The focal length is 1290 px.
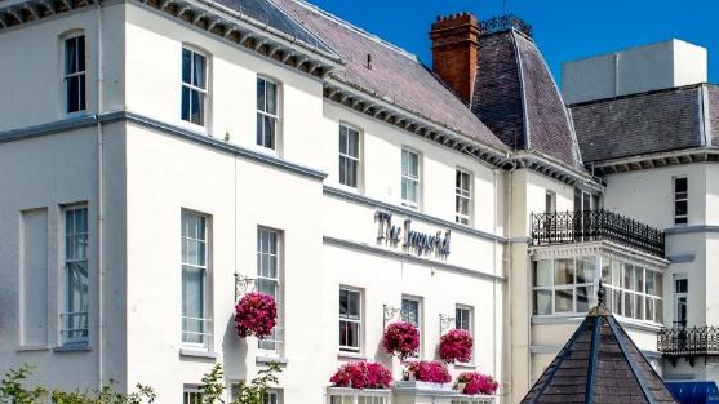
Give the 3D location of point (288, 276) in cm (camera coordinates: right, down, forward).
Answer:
(-151, 160, 2788)

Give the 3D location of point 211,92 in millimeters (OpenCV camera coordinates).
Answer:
(-2961, -2199, 26375)

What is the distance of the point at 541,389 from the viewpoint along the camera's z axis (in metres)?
17.7

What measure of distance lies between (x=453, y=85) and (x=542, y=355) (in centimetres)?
936

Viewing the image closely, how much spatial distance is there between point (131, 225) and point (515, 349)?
1644 centimetres

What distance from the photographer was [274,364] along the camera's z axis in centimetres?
2440

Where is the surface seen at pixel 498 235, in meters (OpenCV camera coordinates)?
(4.07, 0.98, 37.68)

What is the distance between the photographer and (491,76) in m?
41.6

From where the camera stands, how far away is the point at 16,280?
83.8 feet

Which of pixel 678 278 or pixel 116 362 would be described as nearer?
pixel 116 362

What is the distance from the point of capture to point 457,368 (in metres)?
34.9

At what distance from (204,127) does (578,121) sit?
2280 centimetres

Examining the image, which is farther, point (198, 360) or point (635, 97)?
point (635, 97)

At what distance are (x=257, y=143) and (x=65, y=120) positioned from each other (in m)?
4.33

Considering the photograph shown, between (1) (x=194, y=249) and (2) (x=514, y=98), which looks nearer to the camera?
(1) (x=194, y=249)

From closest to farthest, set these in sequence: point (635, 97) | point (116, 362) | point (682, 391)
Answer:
point (116, 362)
point (682, 391)
point (635, 97)

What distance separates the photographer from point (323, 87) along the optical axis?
99.1 feet

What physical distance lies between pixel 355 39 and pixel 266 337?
535 inches

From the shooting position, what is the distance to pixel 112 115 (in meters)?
24.3

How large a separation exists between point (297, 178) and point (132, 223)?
17.4ft

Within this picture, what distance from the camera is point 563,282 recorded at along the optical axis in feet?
125

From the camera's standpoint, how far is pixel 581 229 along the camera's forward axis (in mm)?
38650

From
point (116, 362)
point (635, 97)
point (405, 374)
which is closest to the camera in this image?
point (116, 362)
